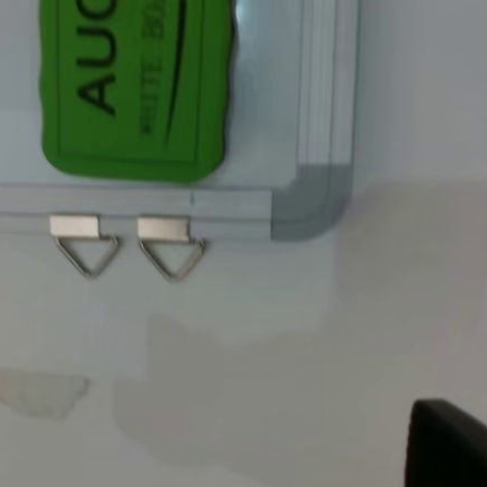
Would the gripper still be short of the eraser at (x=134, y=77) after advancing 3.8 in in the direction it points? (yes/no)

Yes.

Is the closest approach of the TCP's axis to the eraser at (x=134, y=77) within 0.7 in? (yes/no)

No.

